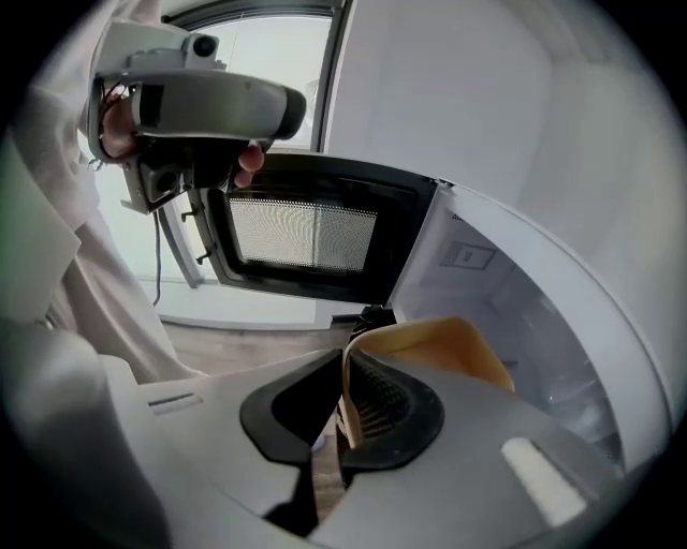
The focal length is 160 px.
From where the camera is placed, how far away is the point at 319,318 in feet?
3.01

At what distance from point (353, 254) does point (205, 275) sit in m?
1.28

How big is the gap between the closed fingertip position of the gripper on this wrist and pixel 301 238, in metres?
0.18

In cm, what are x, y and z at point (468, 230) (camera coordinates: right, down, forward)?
(19.6, -6.9, 21.9)

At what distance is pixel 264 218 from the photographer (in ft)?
0.69

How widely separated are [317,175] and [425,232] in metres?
0.15

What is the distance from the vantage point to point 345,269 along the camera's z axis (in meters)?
0.28

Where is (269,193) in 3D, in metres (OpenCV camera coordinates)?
(-0.097, -0.103, 0.186)

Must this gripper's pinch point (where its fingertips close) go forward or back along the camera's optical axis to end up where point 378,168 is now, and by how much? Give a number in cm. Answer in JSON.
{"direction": "forward", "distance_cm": 5.2}

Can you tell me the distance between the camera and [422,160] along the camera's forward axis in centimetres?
44.3

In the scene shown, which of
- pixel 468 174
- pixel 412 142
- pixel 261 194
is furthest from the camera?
pixel 468 174

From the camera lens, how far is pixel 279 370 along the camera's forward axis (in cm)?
7.4

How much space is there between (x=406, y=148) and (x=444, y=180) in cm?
38.3

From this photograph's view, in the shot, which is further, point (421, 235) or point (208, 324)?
point (208, 324)

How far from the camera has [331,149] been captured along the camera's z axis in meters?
0.40

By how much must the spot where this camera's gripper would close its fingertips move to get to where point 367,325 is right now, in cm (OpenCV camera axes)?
(4.7, 4.3, 18.2)

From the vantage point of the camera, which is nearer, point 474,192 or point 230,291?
point 474,192

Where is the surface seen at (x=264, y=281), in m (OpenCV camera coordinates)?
(-0.148, 0.015, 0.279)

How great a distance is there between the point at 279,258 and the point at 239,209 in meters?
0.10

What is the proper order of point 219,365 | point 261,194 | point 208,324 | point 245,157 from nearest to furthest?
point 245,157 < point 261,194 < point 219,365 < point 208,324

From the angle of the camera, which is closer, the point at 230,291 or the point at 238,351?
the point at 238,351

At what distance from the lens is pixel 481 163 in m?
0.45

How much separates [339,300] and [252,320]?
848 mm

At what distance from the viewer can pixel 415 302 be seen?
0.27 metres

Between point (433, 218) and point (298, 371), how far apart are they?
0.21m

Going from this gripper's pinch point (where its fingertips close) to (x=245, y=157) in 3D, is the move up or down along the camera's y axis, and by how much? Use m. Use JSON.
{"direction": "up", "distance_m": 0.125}

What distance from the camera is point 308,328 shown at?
958 millimetres
